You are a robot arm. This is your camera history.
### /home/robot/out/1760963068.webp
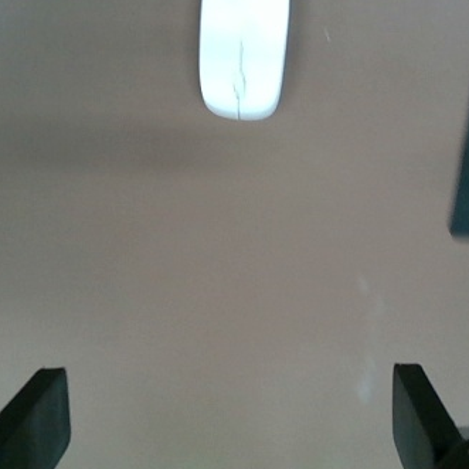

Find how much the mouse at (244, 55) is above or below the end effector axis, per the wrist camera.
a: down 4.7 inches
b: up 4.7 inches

b

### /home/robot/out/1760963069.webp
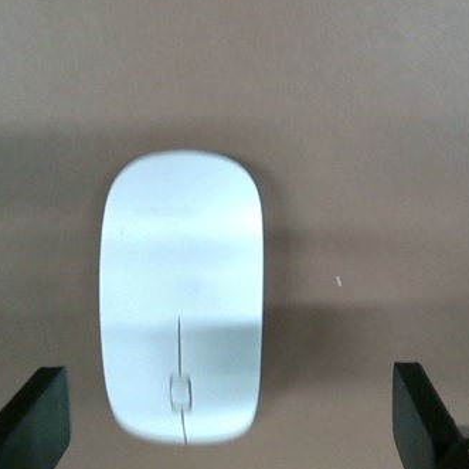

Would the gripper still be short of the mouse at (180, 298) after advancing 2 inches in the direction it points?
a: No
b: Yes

a

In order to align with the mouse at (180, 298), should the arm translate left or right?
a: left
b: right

a

